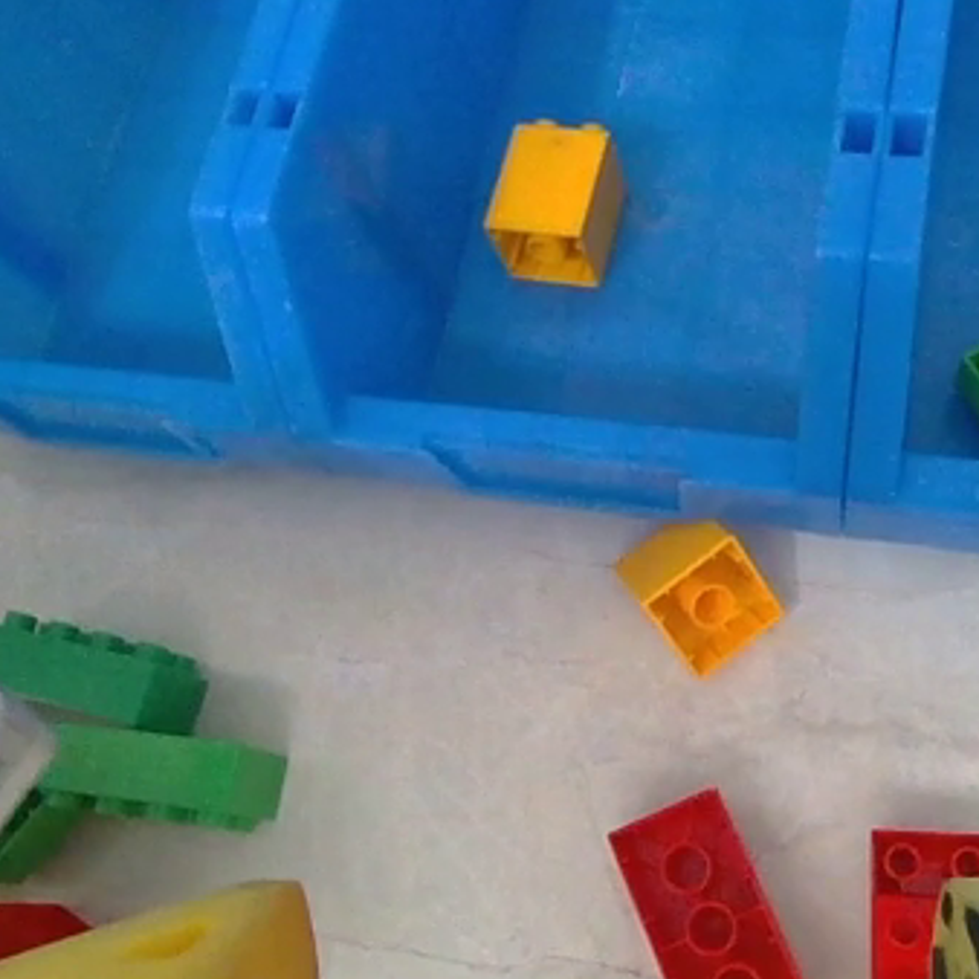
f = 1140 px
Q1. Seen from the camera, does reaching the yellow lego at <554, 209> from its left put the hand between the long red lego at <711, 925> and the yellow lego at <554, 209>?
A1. no

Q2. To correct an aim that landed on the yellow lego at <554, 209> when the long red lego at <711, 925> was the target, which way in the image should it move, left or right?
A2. right

